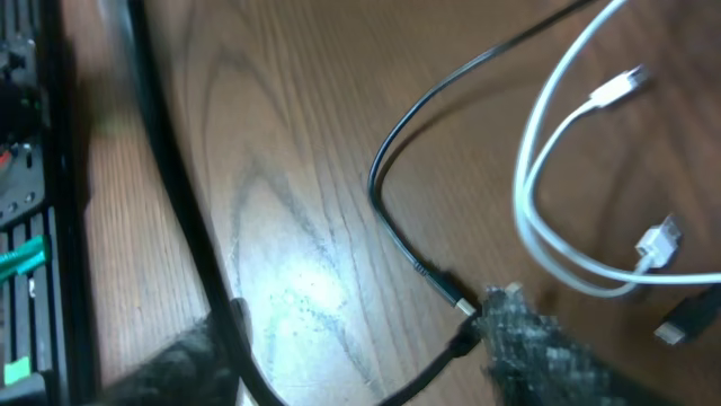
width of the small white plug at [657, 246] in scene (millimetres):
20
